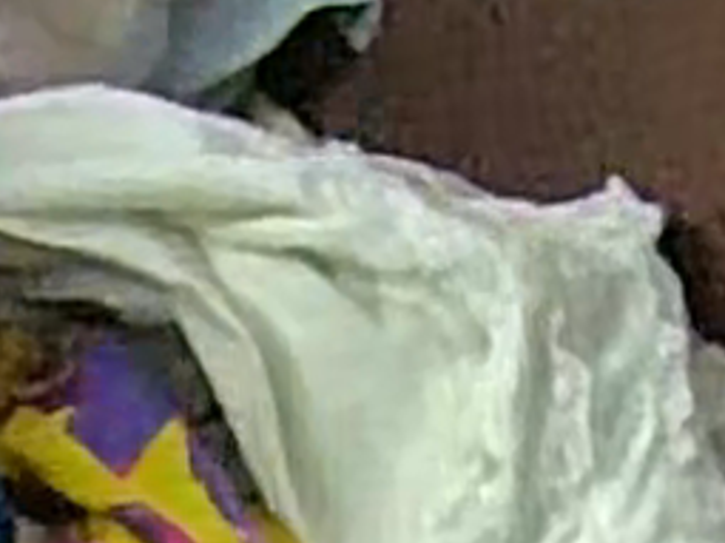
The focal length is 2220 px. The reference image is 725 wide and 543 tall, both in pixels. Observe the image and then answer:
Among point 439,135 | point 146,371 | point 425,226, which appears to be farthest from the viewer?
point 439,135

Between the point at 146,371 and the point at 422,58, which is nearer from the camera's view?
the point at 146,371

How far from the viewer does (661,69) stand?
0.85 m

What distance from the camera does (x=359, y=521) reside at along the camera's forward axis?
0.73 meters

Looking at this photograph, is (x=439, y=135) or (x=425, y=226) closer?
(x=425, y=226)

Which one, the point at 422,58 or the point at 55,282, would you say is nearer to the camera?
the point at 55,282

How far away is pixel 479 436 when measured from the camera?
0.71 m

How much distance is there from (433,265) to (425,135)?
23.2cm

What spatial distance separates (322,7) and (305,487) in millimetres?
284

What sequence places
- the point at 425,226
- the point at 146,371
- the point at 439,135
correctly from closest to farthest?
the point at 425,226
the point at 146,371
the point at 439,135

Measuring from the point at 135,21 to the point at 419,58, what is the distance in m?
0.12

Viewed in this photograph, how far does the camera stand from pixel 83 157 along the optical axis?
759mm

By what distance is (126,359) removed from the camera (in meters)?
0.80

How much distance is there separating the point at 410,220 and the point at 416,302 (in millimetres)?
27

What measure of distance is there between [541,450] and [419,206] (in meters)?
0.09

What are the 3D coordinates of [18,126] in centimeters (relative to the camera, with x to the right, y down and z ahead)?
(-12.3, -5.2, 78.8)

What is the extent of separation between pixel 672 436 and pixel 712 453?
0.049 ft

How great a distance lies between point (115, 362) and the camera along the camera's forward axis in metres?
0.80

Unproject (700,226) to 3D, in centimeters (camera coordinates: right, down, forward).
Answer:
(12.7, -1.7, 83.3)

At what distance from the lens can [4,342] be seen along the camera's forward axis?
0.81 meters

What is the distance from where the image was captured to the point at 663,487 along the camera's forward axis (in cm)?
70.7

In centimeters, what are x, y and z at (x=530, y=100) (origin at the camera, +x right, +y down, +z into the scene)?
(6.8, -6.9, 90.0)

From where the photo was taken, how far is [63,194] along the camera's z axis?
739 millimetres
